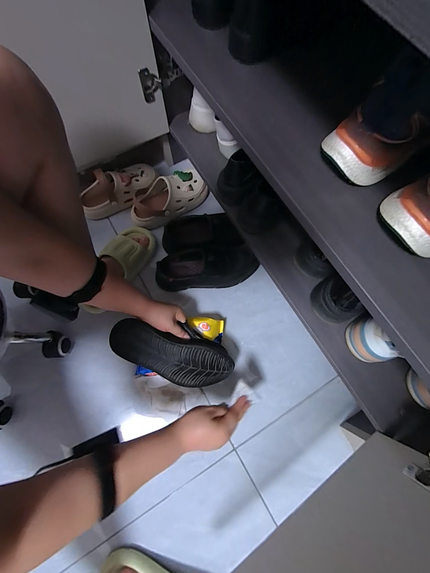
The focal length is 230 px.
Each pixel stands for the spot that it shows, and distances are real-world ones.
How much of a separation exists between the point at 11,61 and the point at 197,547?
0.854 m

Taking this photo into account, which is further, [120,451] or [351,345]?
[351,345]

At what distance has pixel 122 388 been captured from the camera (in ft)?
1.874

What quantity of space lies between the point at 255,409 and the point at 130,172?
0.693 metres

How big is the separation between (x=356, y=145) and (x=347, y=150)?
1.0 cm

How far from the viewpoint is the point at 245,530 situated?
0.467 m

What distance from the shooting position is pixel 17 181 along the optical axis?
0.960 ft

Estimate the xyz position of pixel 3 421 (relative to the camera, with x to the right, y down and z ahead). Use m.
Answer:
(-0.474, 0.302, 0.519)

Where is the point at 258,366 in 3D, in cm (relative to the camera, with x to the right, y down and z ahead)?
(10.7, 19.8, 57.2)

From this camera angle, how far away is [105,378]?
57.5 cm

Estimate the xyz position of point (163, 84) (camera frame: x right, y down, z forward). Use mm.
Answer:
(-107, -420, 482)

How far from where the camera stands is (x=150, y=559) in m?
0.470

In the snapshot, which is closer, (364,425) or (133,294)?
(133,294)

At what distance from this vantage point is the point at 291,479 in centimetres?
50.8

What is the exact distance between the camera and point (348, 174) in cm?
28.7

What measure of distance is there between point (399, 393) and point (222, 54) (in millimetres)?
655

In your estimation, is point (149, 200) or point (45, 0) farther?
point (149, 200)

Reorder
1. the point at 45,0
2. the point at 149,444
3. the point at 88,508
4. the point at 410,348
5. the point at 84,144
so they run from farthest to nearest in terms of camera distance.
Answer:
the point at 84,144
the point at 45,0
the point at 149,444
the point at 88,508
the point at 410,348

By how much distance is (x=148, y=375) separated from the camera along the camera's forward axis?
0.507m

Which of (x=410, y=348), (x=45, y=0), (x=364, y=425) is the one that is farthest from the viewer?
(x=364, y=425)

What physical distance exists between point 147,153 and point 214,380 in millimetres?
642

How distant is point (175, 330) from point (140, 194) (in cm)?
39.8

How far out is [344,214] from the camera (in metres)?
0.296
